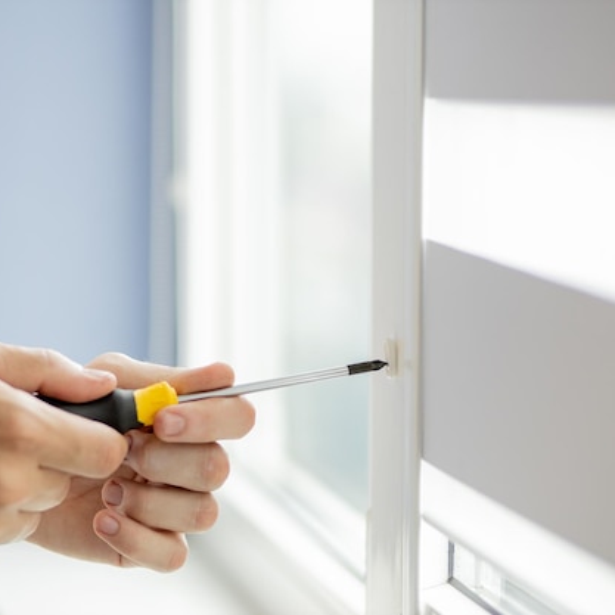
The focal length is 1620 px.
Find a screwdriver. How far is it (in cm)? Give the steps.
Location: (164, 395)
Opposite edges: (40, 398), (385, 363)
Size in pixels = sqrt((385 - 40)^2 + (398 - 363)^2) = 347 px
Physical size ≈ 14.7 cm
Distance = focal length * physical size / size in pixels = 1620 * 14.7 / 347 = 68.6 cm
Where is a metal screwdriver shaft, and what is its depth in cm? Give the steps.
Location: (286, 381)
Opposite edges: (177, 400), (387, 363)
Size in pixels = sqrt((387 - 177)^2 + (400 - 363)^2) = 213 px
Physical size ≈ 9.8 cm
Distance = focal length * physical size / size in pixels = 1620 * 9.8 / 213 = 74.5 cm
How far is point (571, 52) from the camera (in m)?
0.655
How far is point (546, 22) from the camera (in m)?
0.667
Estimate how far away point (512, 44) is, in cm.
69.0
